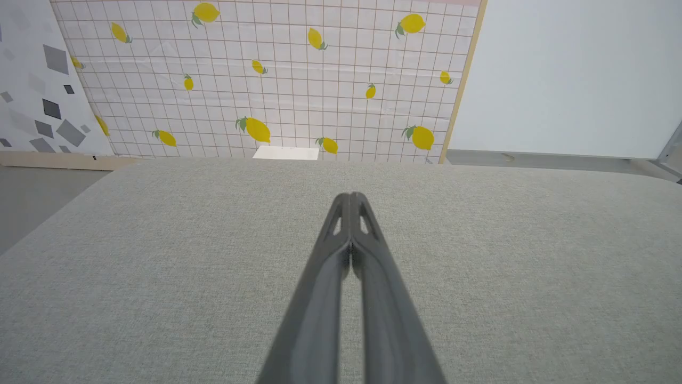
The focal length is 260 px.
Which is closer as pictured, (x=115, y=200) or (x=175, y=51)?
(x=115, y=200)

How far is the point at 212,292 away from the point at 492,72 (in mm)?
1142

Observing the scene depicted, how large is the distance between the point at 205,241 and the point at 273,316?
12.0 centimetres

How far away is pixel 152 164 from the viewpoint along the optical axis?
0.443 meters

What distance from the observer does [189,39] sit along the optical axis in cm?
76.6

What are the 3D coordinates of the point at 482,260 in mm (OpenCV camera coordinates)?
(149, 80, 268)

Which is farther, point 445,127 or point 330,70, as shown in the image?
point 445,127

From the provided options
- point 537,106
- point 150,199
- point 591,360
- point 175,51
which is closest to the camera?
point 591,360

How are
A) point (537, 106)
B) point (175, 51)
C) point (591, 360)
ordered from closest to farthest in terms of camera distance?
point (591, 360), point (175, 51), point (537, 106)

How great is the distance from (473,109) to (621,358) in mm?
1024

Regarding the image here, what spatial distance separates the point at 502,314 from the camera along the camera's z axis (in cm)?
21.9

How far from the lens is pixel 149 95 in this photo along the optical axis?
2.824 feet

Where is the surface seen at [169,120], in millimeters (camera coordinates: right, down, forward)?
(-602, -220, 913)

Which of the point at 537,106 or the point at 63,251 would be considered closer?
the point at 63,251

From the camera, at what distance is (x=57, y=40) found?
75.0 cm

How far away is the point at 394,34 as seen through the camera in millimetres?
762

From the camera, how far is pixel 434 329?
0.208 metres

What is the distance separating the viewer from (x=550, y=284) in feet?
0.806

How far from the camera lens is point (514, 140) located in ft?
3.699

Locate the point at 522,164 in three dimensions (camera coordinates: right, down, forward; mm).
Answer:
(852, -87, 1196)

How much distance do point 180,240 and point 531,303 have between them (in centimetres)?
35.3

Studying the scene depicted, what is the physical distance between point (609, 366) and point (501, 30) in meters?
1.047
